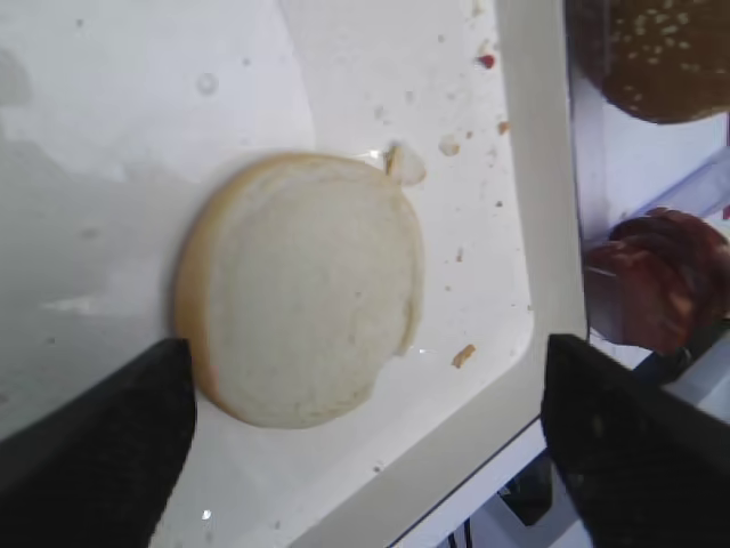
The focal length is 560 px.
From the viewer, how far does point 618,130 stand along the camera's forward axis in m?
0.28

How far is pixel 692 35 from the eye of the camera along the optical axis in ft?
0.61

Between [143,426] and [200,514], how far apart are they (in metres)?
0.12

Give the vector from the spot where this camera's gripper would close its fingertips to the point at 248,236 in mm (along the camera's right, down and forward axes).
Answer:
(-35, -31, 41)

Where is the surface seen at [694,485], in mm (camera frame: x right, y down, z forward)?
(41, 30, 70)

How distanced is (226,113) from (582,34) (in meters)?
0.14

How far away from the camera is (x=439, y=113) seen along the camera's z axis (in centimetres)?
20.8

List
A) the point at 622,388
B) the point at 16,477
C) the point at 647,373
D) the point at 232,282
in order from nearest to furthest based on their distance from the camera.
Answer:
the point at 16,477 < the point at 622,388 < the point at 232,282 < the point at 647,373

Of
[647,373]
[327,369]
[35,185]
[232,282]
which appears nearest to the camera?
[35,185]

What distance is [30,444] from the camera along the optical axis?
0.08m

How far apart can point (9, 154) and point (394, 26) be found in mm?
120

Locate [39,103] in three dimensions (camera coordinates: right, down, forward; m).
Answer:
(-0.079, -0.035, 0.137)

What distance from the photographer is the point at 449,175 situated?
0.22 meters

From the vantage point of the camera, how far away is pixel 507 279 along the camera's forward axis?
255mm

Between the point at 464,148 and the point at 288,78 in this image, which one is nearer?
the point at 288,78

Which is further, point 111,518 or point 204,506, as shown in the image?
point 204,506

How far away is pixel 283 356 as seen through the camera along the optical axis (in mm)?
180

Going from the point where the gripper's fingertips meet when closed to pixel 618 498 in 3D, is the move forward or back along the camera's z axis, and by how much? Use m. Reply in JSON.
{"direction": "back", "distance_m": 0.030}

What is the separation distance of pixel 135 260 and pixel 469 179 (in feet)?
0.42

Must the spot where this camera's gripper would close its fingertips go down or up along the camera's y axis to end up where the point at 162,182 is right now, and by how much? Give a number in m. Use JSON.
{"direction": "up", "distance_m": 0.046}

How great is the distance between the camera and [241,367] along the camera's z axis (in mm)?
171

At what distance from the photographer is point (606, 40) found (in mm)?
205

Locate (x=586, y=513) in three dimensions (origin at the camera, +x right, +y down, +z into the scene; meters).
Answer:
(0.040, 0.048, 0.103)

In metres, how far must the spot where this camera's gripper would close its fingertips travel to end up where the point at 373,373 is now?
0.09

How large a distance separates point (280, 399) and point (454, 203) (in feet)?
0.33

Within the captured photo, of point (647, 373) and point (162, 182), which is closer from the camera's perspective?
point (162, 182)

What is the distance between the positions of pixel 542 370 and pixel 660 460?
200 millimetres
